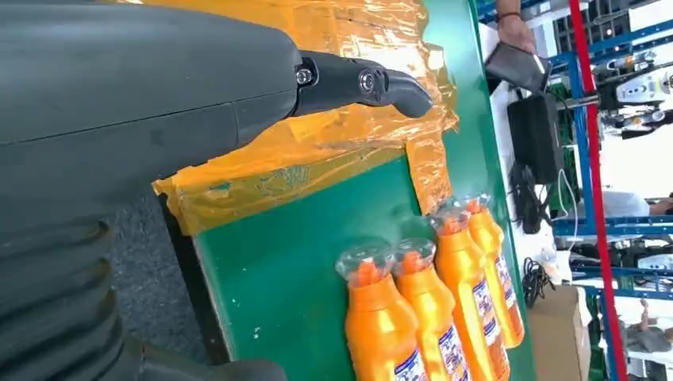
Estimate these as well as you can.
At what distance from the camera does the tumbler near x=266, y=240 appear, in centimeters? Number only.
Not in the image
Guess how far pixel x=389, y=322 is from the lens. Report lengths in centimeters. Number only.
34.1
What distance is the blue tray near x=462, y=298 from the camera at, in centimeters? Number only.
Not found
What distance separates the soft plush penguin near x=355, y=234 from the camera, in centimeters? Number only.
Not found
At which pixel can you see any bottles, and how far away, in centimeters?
x=382, y=317, 34.2 centimetres
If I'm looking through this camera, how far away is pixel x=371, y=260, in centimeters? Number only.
35.2
